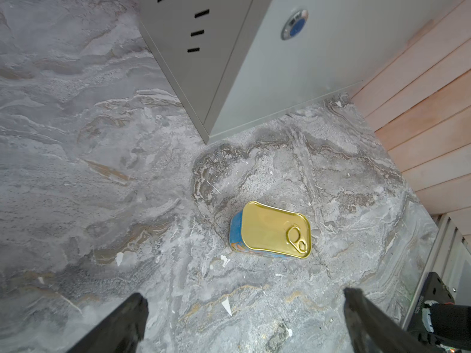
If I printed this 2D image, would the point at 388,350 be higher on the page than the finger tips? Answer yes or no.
No.

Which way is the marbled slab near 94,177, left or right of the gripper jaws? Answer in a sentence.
The marbled slab near 94,177 is positioned to the gripper's left.

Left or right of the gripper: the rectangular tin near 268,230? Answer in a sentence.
To grasp the rectangular tin near 268,230, the jaws have to slide right.

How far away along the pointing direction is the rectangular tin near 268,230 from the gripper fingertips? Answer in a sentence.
The along-axis distance from the fingertips to the rectangular tin near 268,230 works out to 13.6 centimeters.

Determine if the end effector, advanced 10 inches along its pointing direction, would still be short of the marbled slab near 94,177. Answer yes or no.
no

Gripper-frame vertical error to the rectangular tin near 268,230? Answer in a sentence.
For the arm to point straight at the rectangular tin near 268,230, its up/down shift in the gripper's own frame is 6.9 centimeters down.

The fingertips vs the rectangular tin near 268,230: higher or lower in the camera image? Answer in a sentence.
The fingertips are lower in the camera image.

